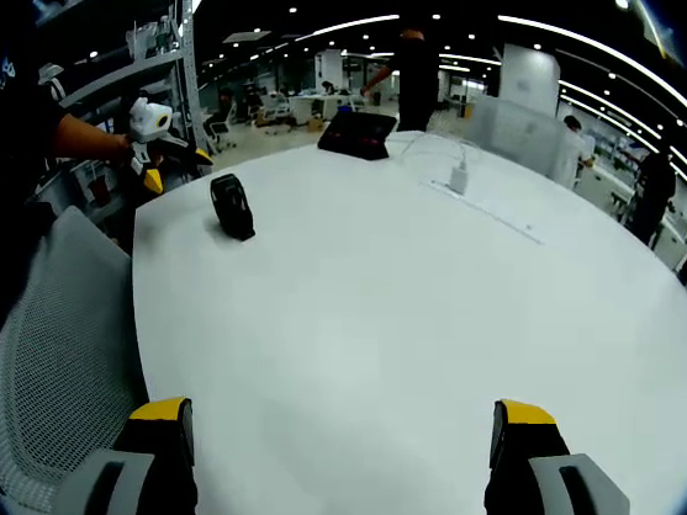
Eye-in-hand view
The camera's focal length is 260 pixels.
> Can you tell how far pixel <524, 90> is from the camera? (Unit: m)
2.843
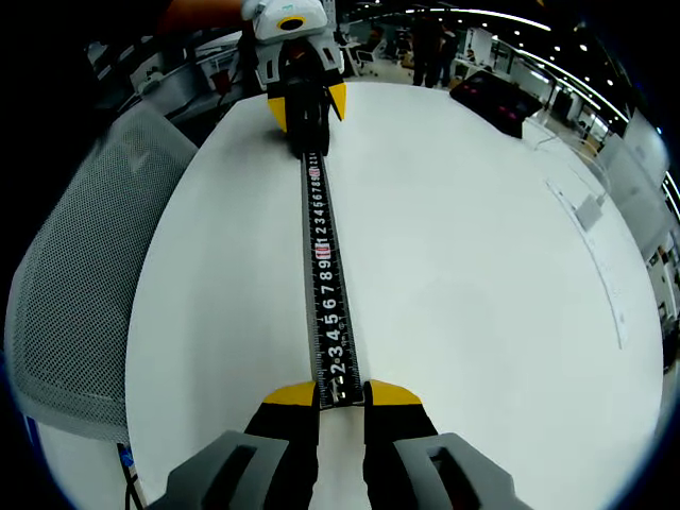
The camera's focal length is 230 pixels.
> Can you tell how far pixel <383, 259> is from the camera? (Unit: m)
0.169
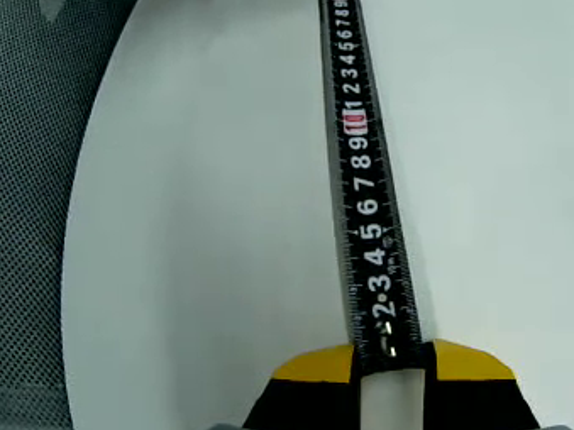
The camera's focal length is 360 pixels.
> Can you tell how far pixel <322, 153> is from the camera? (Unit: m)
0.164
